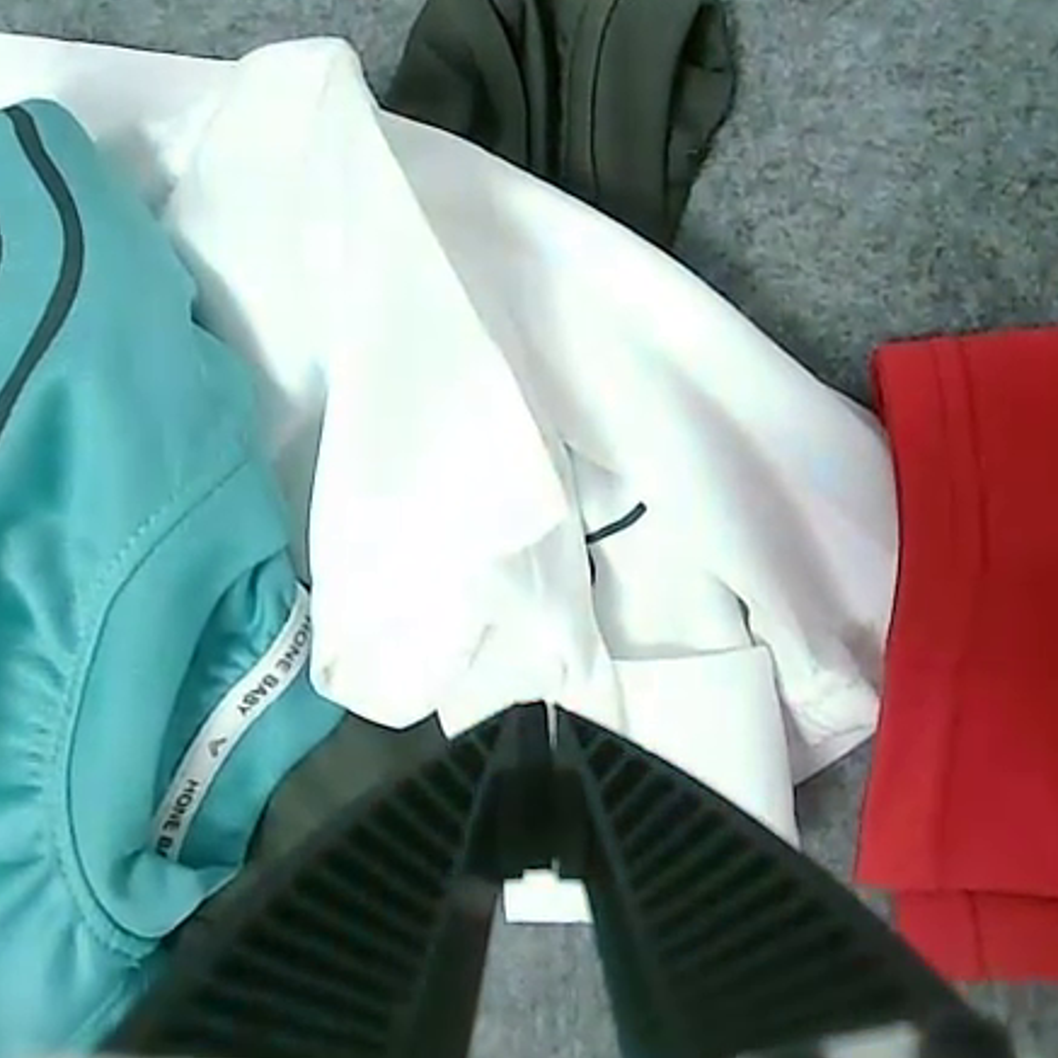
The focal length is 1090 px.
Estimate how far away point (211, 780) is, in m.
0.257
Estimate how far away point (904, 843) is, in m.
0.241
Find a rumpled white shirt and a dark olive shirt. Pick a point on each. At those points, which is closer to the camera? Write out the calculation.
Rumpled white shirt: pixel (502, 449), depth ~ 21.6 cm
Dark olive shirt: pixel (575, 64), depth ~ 26.1 cm
Depths: 21.6 < 26.1
Answer: rumpled white shirt
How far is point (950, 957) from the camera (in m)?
0.245
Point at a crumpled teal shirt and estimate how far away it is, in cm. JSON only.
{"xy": [42, 521], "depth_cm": 21.7}
